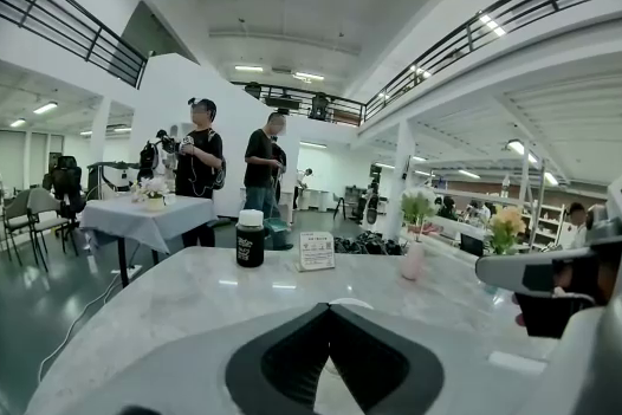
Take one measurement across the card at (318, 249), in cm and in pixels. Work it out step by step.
True size ≈ 11.4 cm
Edges: (298, 251), (334, 249)
Size in pixels = √((334 - 298)² + (251 - 249)²) = 36 px
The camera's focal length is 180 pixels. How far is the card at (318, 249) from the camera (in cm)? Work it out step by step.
Depth = focal length · true size / size in pixels = 180 · 11.4 / 36 = 57.0 cm
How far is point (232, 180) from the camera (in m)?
3.04
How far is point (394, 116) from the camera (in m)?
3.21
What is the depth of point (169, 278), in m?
0.34
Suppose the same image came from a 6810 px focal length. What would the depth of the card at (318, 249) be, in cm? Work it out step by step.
Depth = focal length · true size / size in pixels = 6810 · 11.4 / 36 = 2156.5 cm
